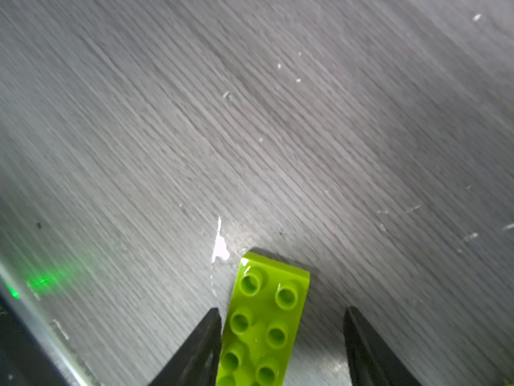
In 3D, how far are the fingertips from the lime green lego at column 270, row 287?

approx. 1.7 cm

